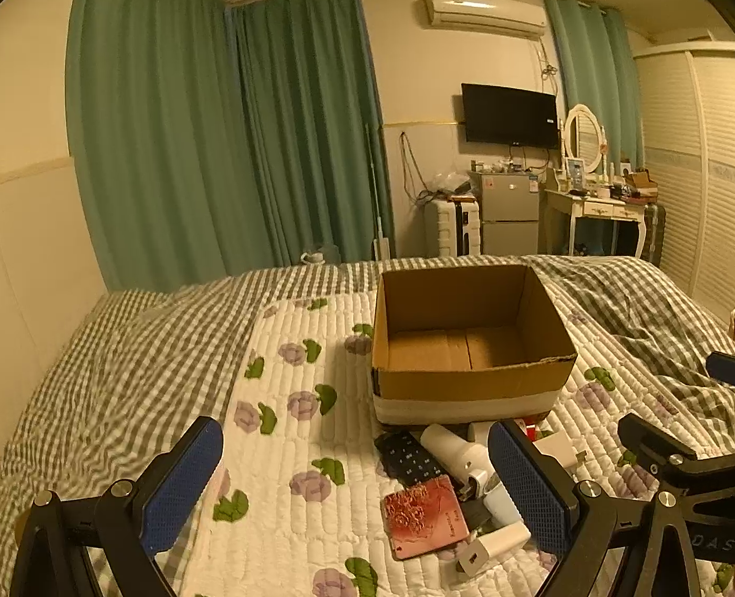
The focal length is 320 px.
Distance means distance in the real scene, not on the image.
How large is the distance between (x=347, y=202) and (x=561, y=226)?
154.7 centimetres

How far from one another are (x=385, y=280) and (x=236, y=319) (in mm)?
267

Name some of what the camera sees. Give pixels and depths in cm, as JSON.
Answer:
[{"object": "pink card", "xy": [427, 515], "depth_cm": 23.9}, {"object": "empty cardboard box", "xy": [472, 384], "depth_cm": 29.4}, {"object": "white adapter", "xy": [493, 544], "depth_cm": 18.5}, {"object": "small fridge", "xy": [509, 213], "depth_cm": 180.6}, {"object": "dressing table", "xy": [598, 205], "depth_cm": 163.9}, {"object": "white floral quilt", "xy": [283, 494], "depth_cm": 26.3}]

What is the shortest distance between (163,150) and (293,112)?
1.220 meters

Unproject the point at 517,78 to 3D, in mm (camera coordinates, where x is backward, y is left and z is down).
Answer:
(-1753, -1086, -1614)

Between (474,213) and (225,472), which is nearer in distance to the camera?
(225,472)

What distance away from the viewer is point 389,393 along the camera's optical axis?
0.311 meters

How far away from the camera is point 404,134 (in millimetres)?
2013

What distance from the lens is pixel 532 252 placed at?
1899 mm

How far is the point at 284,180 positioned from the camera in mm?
2186

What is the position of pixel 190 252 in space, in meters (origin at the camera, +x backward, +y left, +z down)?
(-1.274, 0.776, -0.217)

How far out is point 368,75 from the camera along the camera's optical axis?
6.087ft

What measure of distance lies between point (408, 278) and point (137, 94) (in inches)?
51.71

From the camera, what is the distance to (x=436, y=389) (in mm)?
302

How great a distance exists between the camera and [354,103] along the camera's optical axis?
1.977 m

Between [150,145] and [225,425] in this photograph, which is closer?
[225,425]

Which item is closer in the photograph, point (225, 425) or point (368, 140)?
point (225, 425)

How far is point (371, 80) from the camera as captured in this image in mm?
1868
